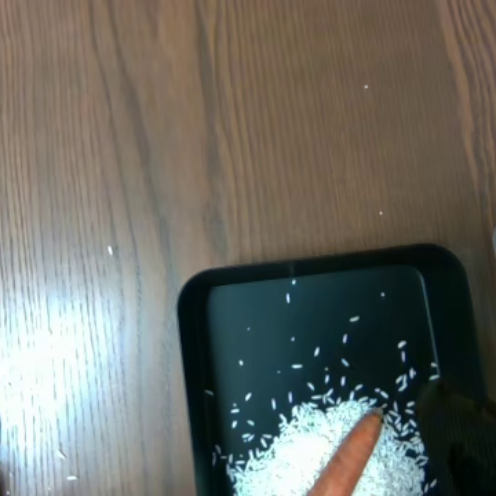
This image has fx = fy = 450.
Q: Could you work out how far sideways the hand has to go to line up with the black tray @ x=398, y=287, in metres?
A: Right: 0.140 m.
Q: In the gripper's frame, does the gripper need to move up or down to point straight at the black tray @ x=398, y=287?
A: Down.
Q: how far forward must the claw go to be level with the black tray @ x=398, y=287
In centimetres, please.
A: 20.6 cm.
